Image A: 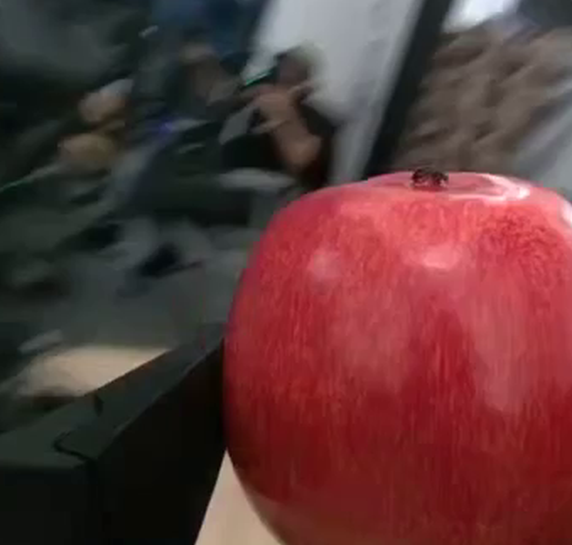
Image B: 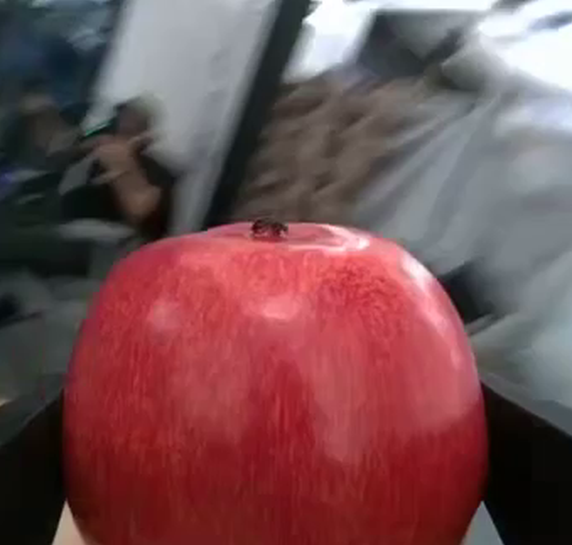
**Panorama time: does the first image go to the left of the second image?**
yes

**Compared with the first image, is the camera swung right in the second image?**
yes

